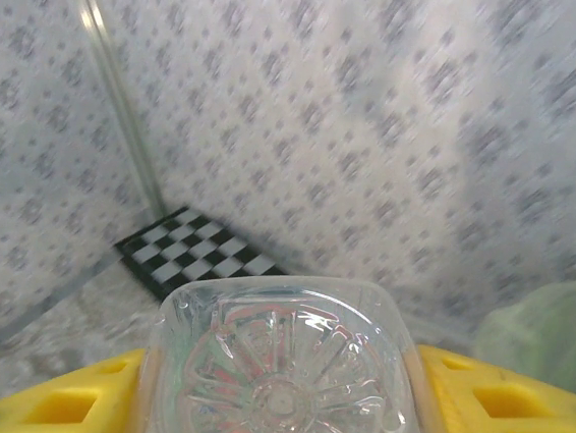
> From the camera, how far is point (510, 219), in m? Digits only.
0.476
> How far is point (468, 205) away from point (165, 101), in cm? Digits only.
54.4
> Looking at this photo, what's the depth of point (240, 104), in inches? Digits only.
24.6
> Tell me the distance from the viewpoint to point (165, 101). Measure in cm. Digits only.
72.8
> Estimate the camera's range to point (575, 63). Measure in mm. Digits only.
363
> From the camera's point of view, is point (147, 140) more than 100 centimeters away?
no
